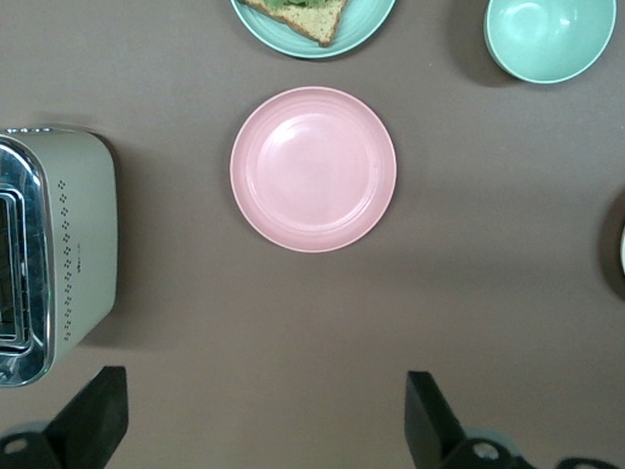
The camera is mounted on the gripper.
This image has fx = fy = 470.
is the pink plate at pixel column 313, row 169 further away than 40 centimeters from cam
True or false?
True
In this picture, how far from the camera is the spot at pixel column 219, row 288?
62.4 centimeters
If I'm looking through this camera, how far away is the spot at pixel column 358, row 213?
59.6 centimeters
